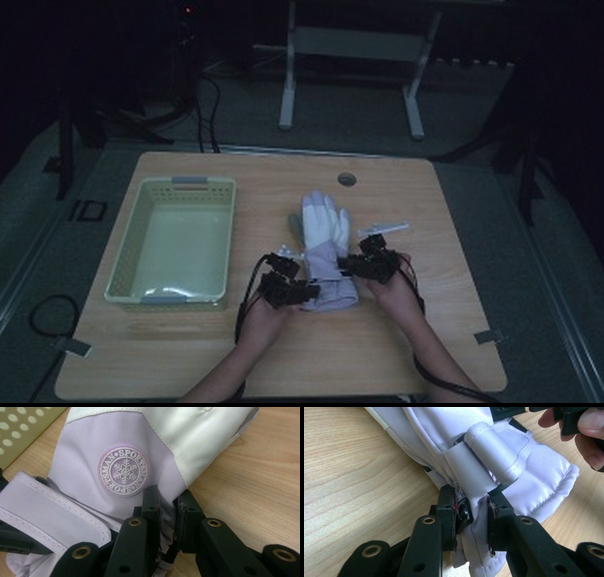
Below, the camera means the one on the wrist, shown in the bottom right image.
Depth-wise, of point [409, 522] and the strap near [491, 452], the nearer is the strap near [491, 452].
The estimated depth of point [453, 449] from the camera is 7.9 cm.
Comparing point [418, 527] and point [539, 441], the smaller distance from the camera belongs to point [418, 527].
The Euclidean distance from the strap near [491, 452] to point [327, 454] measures 11.5 cm.
